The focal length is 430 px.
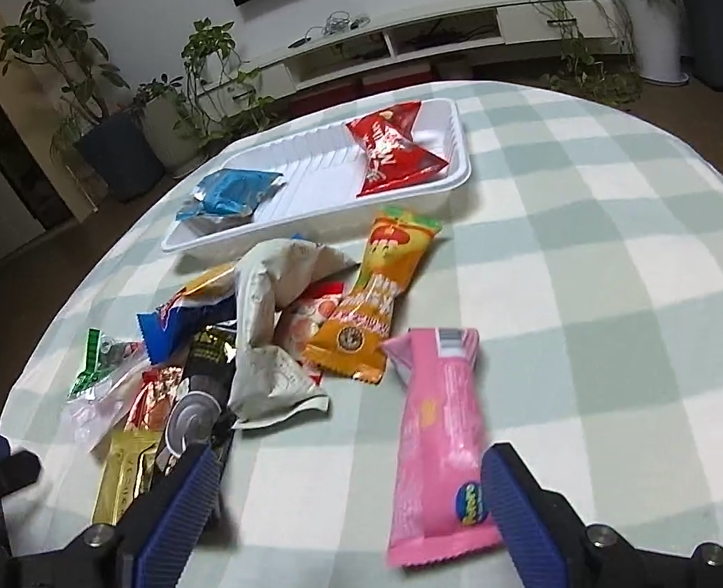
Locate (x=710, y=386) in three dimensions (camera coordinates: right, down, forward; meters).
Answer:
(0.161, 0.037, 0.145)

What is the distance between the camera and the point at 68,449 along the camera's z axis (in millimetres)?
249

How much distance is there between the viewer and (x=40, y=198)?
2523 mm

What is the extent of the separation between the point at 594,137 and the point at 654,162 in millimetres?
67

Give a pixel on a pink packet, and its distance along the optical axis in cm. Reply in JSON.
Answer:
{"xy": [437, 445], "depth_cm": 15.1}

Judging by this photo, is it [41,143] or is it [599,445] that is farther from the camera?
[41,143]

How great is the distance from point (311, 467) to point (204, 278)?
0.153 meters

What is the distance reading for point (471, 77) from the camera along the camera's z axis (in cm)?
181.8

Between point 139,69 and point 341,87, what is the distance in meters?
1.233

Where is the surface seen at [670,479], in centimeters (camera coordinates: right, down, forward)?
(12.5, 7.0, 12.6)

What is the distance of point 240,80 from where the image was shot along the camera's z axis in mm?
1799

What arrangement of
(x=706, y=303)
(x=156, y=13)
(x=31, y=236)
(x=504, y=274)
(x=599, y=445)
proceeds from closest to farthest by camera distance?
(x=599, y=445)
(x=706, y=303)
(x=504, y=274)
(x=156, y=13)
(x=31, y=236)

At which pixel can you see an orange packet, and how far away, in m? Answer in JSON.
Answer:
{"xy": [381, 292], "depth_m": 0.232}

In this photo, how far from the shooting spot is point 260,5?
181.2 cm

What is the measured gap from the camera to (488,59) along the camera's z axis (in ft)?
5.851

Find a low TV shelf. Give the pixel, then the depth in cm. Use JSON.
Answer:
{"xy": [416, 46], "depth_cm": 174.7}

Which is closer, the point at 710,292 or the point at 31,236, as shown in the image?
the point at 710,292

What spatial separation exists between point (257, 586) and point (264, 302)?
0.441ft

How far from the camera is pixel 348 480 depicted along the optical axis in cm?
18.0

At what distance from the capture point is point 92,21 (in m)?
1.819
